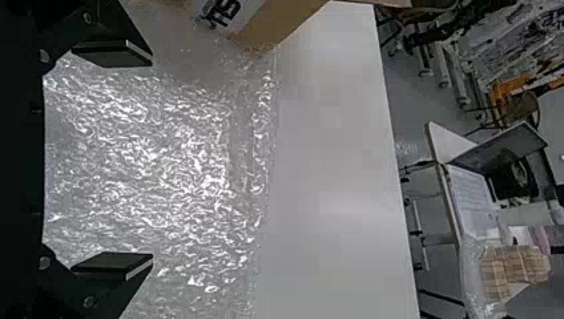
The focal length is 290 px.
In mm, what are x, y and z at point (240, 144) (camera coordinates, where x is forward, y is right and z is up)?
(264, -42, 13)

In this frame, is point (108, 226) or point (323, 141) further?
point (323, 141)

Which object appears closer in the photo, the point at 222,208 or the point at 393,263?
the point at 222,208

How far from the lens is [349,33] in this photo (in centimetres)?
48.0

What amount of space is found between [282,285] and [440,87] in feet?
12.056

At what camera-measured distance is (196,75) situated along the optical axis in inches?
9.96

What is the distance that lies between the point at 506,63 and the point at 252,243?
4.780m

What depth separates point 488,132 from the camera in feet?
12.925

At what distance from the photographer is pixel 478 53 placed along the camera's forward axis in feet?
12.228

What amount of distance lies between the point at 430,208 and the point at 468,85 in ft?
8.352

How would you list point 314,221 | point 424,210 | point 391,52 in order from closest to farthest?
point 314,221
point 424,210
point 391,52

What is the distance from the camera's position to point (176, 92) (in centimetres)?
23.5

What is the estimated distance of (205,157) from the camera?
0.777 feet

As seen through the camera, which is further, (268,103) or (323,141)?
(323,141)

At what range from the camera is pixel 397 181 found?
0.450 metres

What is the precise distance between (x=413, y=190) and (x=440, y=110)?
1.547 m

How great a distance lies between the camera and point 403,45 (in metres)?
2.906

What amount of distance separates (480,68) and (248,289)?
15.787ft

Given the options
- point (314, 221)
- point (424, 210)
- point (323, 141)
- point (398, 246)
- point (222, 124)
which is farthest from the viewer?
point (424, 210)

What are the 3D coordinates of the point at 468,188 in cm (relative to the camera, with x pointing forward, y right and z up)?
(97.9, 62.4, -10.2)

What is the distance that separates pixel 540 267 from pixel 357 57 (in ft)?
2.974

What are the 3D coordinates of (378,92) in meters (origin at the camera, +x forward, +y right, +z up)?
(0.494, 0.158, 0.113)

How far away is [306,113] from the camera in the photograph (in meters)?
0.344
